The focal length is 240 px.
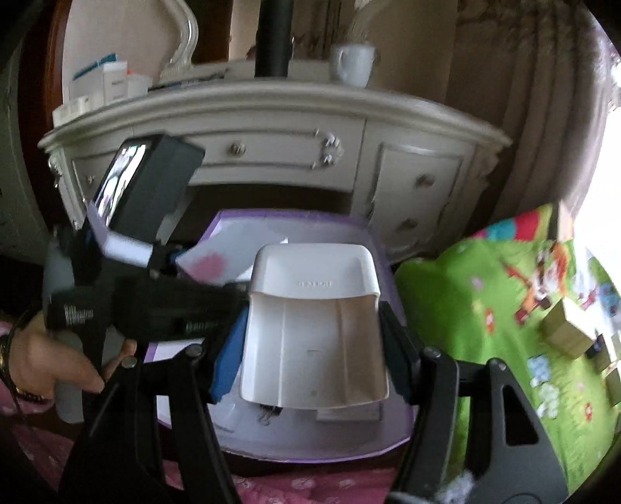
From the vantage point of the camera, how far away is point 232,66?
0.530 metres

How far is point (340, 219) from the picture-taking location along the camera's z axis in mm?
351

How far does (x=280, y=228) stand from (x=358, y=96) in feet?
0.776

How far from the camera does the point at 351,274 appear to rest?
0.110m

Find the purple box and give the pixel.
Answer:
(373, 430)

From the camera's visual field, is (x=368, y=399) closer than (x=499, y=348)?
Yes

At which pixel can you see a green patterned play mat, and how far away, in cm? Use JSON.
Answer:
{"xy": [485, 310], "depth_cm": 20.7}

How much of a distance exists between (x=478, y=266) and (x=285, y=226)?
27.4 cm

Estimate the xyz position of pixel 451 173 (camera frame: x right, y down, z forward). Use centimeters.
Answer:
(29.0, -14.6, 42.5)

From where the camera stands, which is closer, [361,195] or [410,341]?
[410,341]

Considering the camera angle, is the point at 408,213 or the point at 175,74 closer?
the point at 408,213

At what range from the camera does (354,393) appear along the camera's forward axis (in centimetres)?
8.7

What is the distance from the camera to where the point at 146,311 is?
83 mm

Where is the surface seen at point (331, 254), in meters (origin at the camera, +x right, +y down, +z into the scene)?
(0.009, 0.005, 0.116)

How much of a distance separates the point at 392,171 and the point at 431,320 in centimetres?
28.8

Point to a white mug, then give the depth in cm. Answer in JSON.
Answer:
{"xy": [355, 62], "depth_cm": 34.9}

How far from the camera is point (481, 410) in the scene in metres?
0.050

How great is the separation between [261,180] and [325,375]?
0.398 meters

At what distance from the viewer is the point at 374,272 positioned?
11.2cm

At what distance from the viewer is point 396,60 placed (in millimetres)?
603
